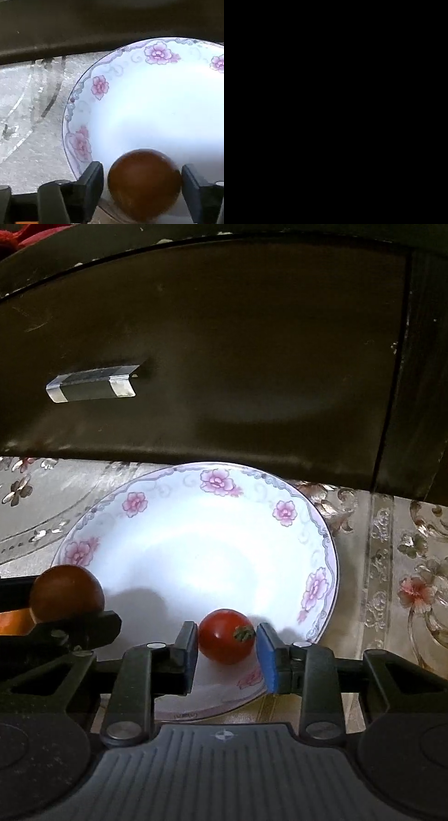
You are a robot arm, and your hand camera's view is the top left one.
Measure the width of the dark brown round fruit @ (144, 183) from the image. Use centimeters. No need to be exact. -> Probably around 4 cm.
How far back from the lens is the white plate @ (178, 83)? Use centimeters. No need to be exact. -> The depth is 25 cm.
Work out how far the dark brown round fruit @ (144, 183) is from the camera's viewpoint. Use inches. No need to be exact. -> Close to 5 in.
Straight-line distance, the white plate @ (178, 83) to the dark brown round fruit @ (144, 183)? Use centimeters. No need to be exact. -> Approximately 13 cm.
